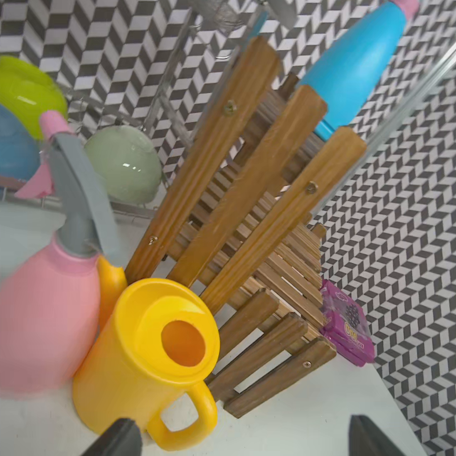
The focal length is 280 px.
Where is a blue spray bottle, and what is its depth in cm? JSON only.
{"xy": [356, 74], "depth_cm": 32.4}
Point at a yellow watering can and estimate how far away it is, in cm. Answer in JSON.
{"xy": [151, 358], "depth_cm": 20.4}
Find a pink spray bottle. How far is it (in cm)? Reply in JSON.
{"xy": [38, 326], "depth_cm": 20.0}
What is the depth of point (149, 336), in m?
0.21
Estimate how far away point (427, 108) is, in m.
0.73
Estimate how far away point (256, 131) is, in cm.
20.2
